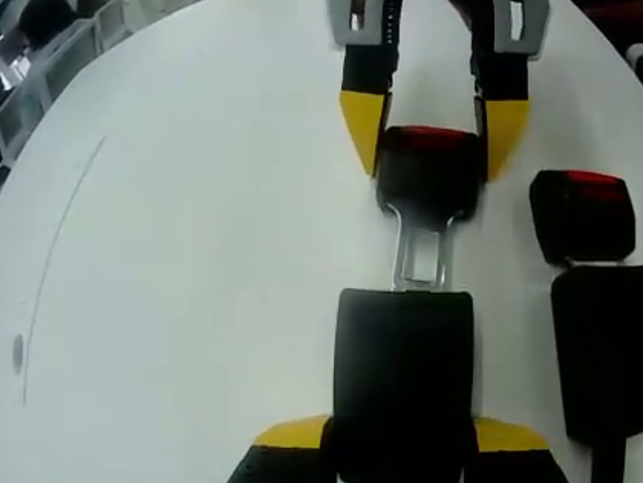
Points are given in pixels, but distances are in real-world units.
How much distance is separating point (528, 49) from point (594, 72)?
0.591 feet

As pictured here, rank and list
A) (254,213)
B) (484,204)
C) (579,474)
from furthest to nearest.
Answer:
(254,213), (484,204), (579,474)

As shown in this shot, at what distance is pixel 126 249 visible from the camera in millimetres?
202

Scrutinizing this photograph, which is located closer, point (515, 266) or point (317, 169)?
point (515, 266)

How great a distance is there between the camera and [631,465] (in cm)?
6.8

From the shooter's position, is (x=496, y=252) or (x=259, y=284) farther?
(x=259, y=284)

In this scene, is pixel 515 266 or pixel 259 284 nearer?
pixel 515 266

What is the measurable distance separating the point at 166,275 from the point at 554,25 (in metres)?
0.429

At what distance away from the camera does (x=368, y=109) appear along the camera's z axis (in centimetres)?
14.5

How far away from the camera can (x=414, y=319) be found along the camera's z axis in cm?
10.0

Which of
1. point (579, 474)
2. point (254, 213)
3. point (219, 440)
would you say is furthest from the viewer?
point (254, 213)

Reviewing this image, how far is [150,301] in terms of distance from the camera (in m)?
0.176

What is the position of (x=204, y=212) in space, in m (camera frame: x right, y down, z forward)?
(-0.074, -0.019, 0.194)

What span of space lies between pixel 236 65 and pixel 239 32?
9.3 cm

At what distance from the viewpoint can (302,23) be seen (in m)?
0.296

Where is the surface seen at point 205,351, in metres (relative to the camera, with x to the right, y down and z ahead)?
(-0.061, 0.054, 0.152)

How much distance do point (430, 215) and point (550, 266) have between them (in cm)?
6.5

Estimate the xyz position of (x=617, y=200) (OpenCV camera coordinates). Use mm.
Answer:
(134, -23, 103)

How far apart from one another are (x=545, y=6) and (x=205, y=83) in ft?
0.934

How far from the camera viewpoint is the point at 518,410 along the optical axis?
0.103m

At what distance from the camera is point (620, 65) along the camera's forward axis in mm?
184

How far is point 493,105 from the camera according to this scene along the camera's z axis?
12.4 cm

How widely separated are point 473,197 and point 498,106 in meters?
0.046
